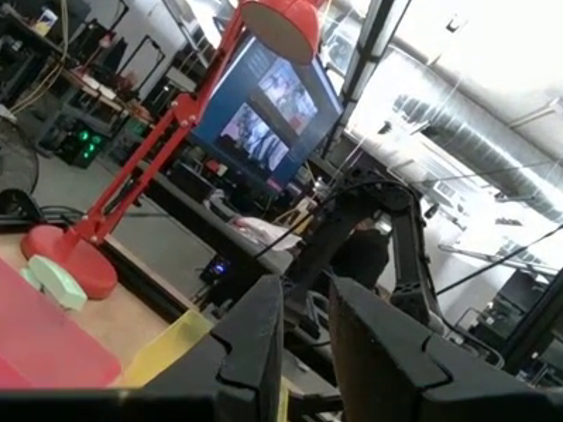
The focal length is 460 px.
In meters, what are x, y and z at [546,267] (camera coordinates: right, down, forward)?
(2.528, 0.539, 4.460)

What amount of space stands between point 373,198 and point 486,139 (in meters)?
4.012

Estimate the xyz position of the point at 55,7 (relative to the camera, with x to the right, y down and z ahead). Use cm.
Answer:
(-223.1, -200.7, 437.5)

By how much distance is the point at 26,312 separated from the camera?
41.3 cm

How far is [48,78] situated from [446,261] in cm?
455.4

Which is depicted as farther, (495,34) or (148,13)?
(148,13)

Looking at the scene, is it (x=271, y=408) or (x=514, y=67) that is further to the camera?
(x=514, y=67)

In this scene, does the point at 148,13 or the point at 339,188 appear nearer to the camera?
the point at 339,188

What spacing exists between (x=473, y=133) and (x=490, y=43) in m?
0.984

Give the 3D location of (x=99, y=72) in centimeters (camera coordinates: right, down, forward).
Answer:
(-194.9, -147.8, 477.9)

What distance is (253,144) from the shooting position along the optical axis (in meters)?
1.350

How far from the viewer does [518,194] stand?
177.51 inches

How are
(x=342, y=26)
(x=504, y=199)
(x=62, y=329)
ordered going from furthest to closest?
(x=504, y=199) → (x=342, y=26) → (x=62, y=329)

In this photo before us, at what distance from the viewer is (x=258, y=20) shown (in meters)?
0.639

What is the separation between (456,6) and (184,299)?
11.164 feet

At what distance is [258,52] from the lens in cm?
112.6

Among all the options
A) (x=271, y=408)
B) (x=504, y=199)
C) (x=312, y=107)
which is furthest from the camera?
(x=504, y=199)

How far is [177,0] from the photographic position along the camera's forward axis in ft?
16.406

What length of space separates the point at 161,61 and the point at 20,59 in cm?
138.1

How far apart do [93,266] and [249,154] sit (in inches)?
29.91

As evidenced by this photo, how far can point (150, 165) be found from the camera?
657mm

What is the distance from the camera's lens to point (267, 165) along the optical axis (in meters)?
1.491

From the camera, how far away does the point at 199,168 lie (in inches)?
50.47
